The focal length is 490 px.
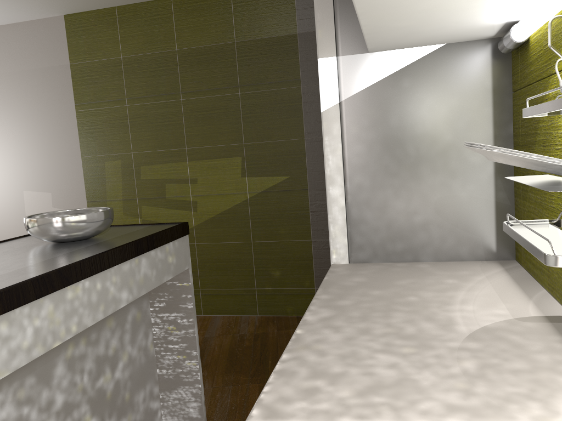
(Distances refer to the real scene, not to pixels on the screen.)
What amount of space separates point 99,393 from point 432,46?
5.23 ft

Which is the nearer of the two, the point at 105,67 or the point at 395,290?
the point at 395,290

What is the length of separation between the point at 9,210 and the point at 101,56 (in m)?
1.77

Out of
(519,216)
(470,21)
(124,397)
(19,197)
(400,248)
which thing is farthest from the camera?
(19,197)

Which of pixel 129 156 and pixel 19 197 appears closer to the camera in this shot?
pixel 129 156

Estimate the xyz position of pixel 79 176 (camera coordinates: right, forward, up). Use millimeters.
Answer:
(-1852, 4481, 311)

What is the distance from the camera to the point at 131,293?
164cm

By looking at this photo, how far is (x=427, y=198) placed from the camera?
1.25m

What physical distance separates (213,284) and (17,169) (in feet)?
7.20

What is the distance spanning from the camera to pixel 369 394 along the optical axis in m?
0.61

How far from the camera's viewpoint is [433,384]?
0.63m

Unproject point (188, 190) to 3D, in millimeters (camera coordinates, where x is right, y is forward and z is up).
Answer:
(-807, 4248, 175)

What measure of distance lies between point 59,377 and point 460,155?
1393 millimetres

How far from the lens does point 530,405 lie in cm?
56

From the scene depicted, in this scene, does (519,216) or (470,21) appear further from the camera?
(519,216)

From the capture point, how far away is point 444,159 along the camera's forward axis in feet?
4.03

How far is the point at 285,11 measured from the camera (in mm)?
3853

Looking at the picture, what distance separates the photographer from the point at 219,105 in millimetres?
4081

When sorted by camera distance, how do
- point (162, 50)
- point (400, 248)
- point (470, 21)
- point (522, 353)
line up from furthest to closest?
point (162, 50) > point (400, 248) > point (470, 21) > point (522, 353)

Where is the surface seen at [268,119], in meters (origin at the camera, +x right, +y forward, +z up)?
(-0.11, 4.00, 0.75)

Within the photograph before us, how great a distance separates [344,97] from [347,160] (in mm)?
162

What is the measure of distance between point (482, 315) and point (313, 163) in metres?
3.16

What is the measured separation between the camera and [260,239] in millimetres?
4153
